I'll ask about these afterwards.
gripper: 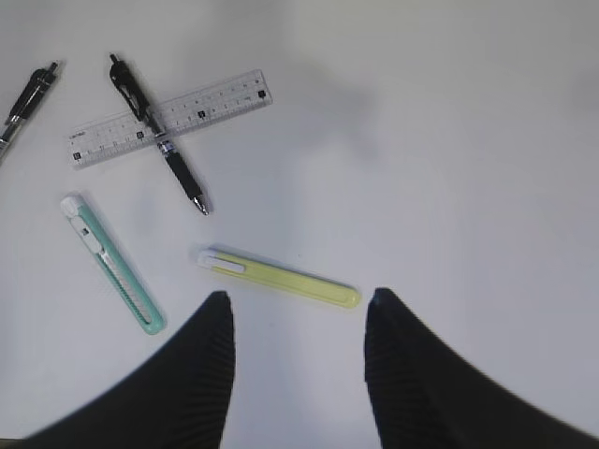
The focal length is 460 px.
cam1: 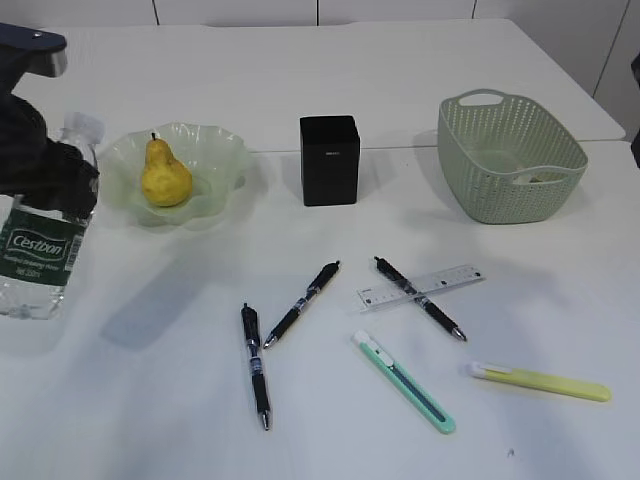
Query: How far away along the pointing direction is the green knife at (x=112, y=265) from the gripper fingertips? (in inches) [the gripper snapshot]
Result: 8.5 inches
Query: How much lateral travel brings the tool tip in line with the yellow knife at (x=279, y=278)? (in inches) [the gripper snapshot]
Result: 0.4 inches left
